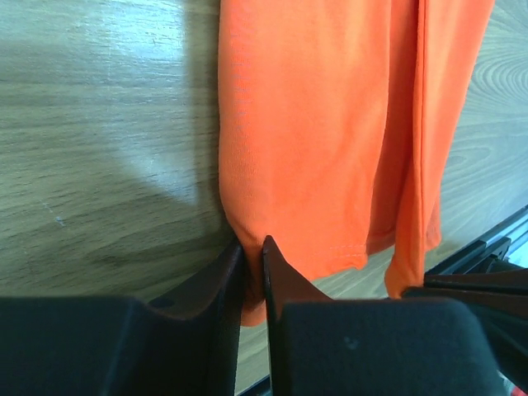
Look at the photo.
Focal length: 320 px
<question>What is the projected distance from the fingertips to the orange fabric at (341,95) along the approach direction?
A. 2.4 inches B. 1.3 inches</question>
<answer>A. 2.4 inches</answer>
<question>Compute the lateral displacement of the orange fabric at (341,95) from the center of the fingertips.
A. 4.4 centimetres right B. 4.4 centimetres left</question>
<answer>A. 4.4 centimetres right</answer>
